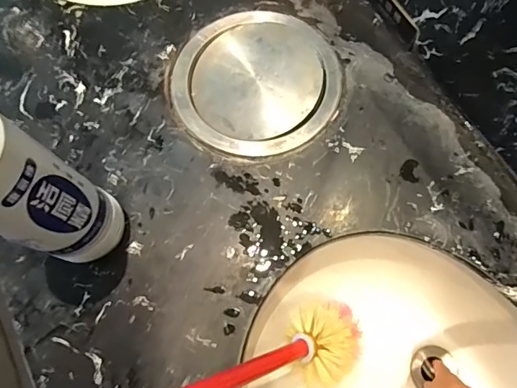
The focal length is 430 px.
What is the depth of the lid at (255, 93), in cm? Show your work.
Edge pixels: (167, 84), (343, 84)
Actual size ≈ 21.4 cm
Size in pixels = 343 − 167 = 176 px
Depth = focal length × actual size ÷ size in pixels = 430 × 21.4 ÷ 176 = 52.3 cm
